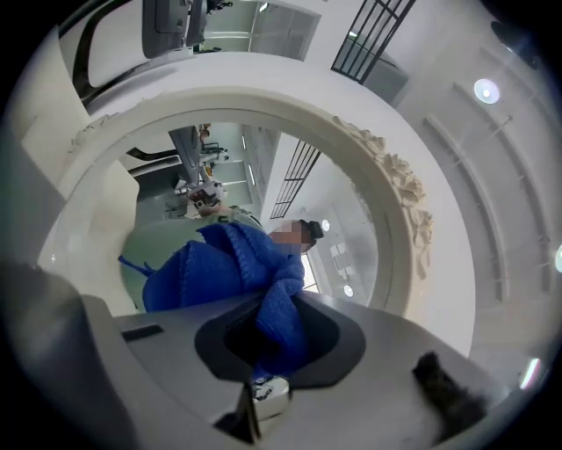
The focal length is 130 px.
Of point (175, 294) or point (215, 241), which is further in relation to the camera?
point (215, 241)

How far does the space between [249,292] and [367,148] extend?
268mm

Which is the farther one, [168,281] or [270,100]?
[270,100]

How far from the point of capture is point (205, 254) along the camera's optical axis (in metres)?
0.094

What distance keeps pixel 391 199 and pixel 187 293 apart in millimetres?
266

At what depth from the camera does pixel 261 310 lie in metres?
0.078

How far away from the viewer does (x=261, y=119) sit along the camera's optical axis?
0.223m

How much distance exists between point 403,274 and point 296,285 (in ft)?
0.468

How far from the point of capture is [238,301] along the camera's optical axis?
0.082 m

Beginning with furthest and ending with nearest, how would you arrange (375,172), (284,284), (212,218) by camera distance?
1. (212,218)
2. (375,172)
3. (284,284)

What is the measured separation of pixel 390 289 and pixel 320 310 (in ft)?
0.434

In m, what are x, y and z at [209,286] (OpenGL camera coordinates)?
(-0.055, -0.047, -0.086)

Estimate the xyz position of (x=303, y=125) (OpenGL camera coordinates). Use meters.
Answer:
(0.038, 0.190, -0.220)

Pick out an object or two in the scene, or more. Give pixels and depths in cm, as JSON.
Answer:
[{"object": "cloth", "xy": [219, 263], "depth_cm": 9.6}]

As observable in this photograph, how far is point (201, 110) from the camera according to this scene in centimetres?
17.8

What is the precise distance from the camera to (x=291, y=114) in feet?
0.683

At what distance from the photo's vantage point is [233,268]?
0.099 m

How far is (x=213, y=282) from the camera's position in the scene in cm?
8.9
